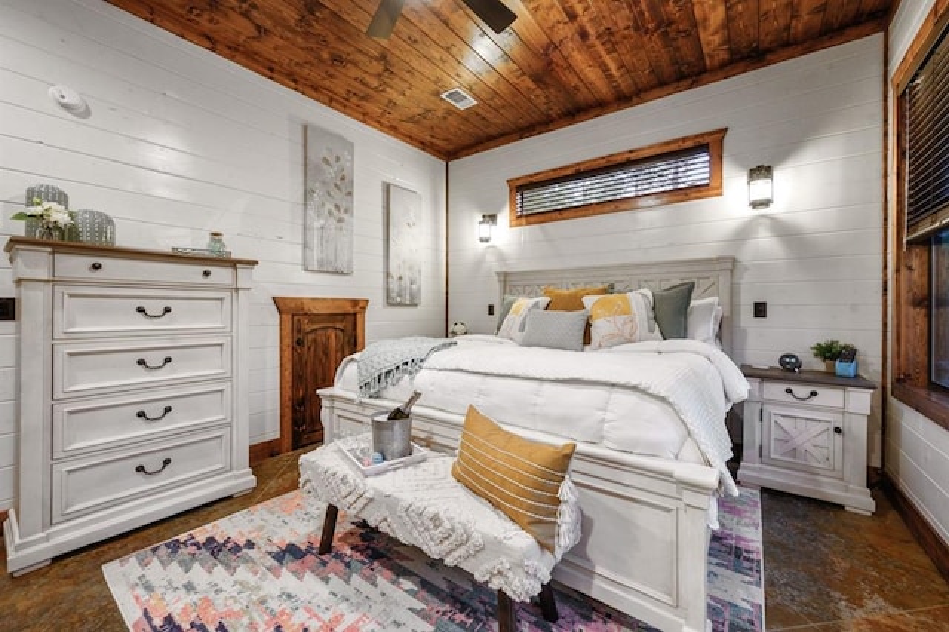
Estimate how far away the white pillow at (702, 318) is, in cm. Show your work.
Endpoints: (710, 297), (710, 343)
Physical size ≈ 30.3 cm
Size in the image = 343 − 297 = 46 px
Focal length ≈ 410 px
Distance from the camera = focal length × physical size ÷ size in the image = 410 × 30.3 ÷ 46 = 270.1 cm
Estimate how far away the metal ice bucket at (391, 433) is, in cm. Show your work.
Endpoints: (386, 412), (386, 461)
Physical size ≈ 20.9 cm
Size in the image = 461 − 412 = 49 px
Distance from the camera = focal length × physical size ÷ size in the image = 410 × 20.9 ÷ 49 = 174.9 cm
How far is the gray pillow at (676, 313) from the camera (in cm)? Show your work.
Endpoints: (679, 282), (679, 338)
Physical size ≈ 36.6 cm
Size in the image = 338 − 282 = 56 px
Distance from the camera = focal length × physical size ÷ size in the image = 410 × 36.6 ÷ 56 = 268.0 cm
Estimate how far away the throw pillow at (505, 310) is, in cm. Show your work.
Endpoints: (516, 295), (496, 330)
Physical size ≈ 34.2 cm
Size in the image = √((516 − 496)² + (330 − 295)²) = 40 px
Distance from the camera = focal length × physical size ÷ size in the image = 410 × 34.2 ÷ 40 = 350.6 cm
